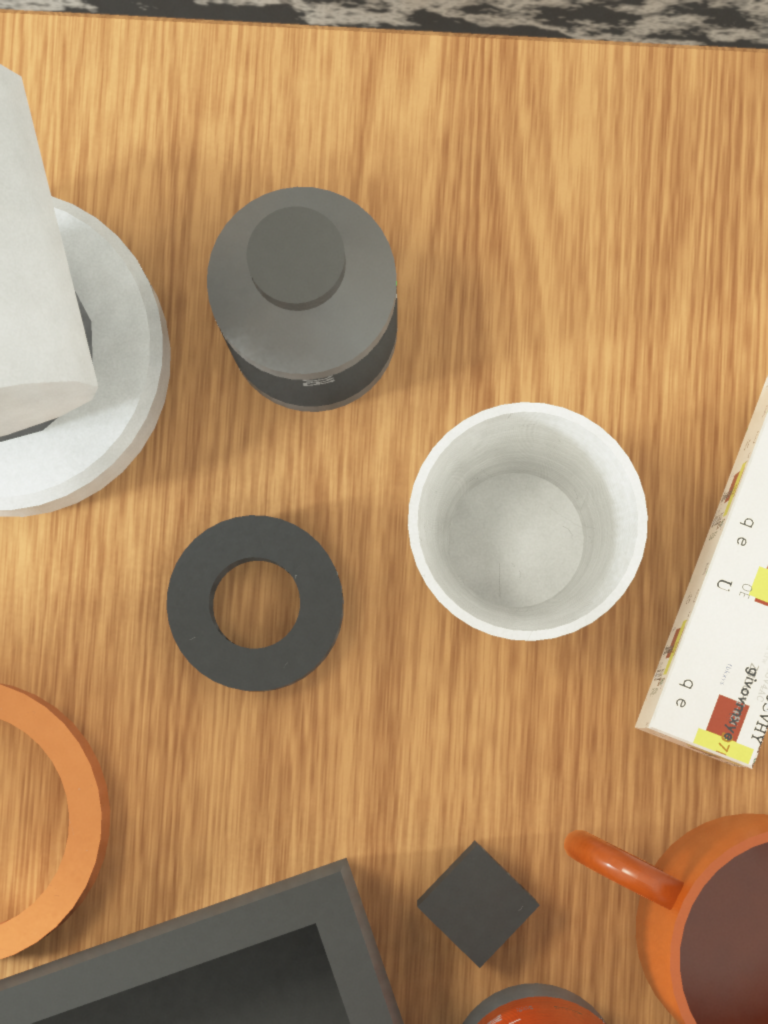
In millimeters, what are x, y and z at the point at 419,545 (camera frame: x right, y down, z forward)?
(11, 11, 748)

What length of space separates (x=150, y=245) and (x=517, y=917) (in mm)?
274

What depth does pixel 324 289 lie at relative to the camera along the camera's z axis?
0.705 metres

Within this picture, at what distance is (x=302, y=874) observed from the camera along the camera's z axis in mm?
811

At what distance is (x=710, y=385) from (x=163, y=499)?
201 mm

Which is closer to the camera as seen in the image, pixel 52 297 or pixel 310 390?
pixel 52 297

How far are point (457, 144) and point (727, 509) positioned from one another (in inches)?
6.64

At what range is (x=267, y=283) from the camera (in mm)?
706

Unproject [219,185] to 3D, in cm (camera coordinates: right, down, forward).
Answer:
(-6.0, -11.9, 84.4)

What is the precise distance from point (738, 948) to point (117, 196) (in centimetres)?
34.9

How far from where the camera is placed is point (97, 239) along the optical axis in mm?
807

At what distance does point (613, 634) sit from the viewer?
2.716 ft

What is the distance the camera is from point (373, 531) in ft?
2.729

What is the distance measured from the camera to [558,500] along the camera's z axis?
828 mm

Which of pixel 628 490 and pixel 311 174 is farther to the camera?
pixel 311 174

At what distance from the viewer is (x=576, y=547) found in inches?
32.54

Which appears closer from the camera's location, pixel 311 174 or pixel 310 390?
pixel 310 390
